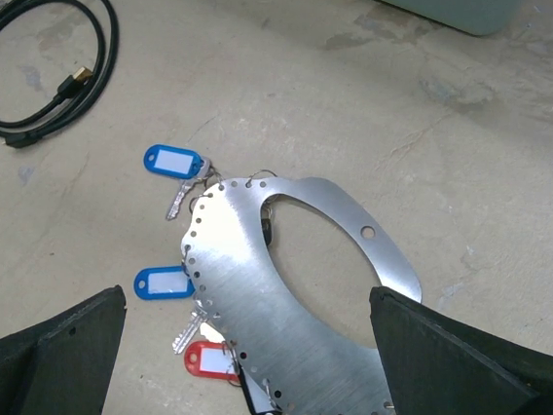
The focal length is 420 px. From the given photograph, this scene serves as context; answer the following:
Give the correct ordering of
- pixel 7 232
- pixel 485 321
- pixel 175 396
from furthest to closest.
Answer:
pixel 7 232
pixel 175 396
pixel 485 321

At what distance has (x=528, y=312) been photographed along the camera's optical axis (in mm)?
242

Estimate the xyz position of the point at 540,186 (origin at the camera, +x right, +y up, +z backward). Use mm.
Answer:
(156, 12, -258)

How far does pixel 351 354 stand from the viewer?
0.252 metres

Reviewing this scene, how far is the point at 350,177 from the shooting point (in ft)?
0.932

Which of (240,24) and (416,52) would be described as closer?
(416,52)

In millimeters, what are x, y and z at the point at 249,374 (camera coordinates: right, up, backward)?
(-17, -103, -257)

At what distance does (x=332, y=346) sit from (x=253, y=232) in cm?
8.6

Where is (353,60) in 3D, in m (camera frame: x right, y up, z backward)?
(0.055, 0.105, -0.306)

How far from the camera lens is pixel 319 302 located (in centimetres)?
26.7

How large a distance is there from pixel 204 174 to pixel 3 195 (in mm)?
183

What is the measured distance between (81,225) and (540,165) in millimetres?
318

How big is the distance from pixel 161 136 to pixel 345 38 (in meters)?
0.156

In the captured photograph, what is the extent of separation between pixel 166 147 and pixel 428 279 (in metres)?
0.203

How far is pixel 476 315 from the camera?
0.809ft

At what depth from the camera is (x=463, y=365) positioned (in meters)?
0.086

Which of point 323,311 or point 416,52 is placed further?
point 416,52

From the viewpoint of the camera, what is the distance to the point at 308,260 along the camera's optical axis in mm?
275

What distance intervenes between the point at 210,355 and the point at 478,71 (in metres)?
0.255

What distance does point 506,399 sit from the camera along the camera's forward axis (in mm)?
72

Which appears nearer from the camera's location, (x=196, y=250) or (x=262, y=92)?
(x=196, y=250)

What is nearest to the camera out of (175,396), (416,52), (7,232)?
(175,396)

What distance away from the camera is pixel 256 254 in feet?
0.896
